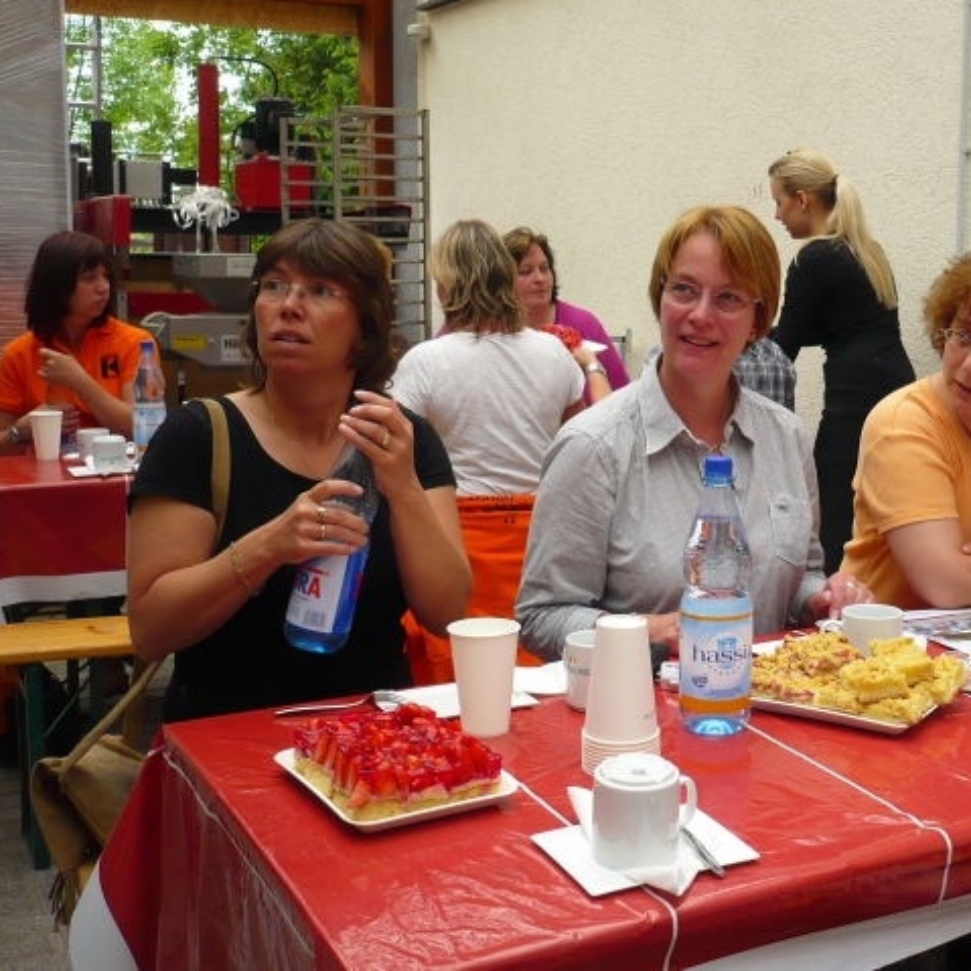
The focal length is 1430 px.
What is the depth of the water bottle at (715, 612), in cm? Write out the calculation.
Opposite edges: (717, 454), (715, 736)
True span ≈ 33.2 cm
Apparent span = sqrt((717 - 715)^2 + (736 - 454)^2) = 282 px
Distance from the camera = focal length * true span / apparent span = 1430 * 33.2 / 282 = 168.4 cm
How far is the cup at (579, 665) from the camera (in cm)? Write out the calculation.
Opposite edges: (583, 630), (574, 709)
True span ≈ 10.1 cm
Apparent span = sqrt((583 - 574)^2 + (709 - 630)^2) = 80 px
Distance from the camera = focal length * true span / apparent span = 1430 * 10.1 / 80 = 180.5 cm
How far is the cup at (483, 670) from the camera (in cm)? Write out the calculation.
Opposite edges: (483, 617), (483, 738)
True span ≈ 14.3 cm
Apparent span = 738 - 617 = 121 px
Distance from the camera = focal length * true span / apparent span = 1430 * 14.3 / 121 = 169.0 cm
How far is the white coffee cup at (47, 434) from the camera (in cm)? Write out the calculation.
Opposite edges: (46, 408), (44, 461)
True span ≈ 14.6 cm
Apparent span = sqrt((46 - 44)^2 + (461 - 408)^2) = 53 px
Distance from the camera = focal length * true span / apparent span = 1430 * 14.6 / 53 = 393.9 cm
